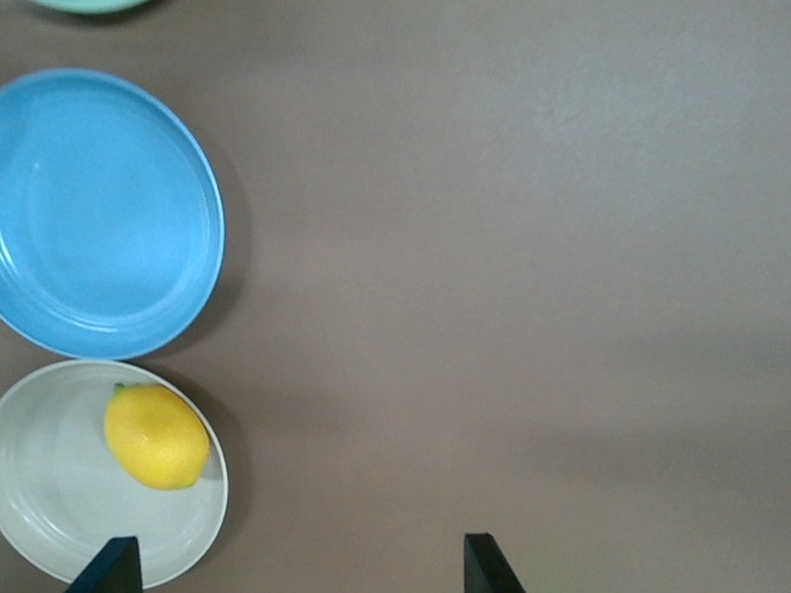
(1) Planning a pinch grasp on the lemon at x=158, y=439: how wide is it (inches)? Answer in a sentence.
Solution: A gripper closing on the lemon at x=158, y=439 needs an opening of about 3.3 in.
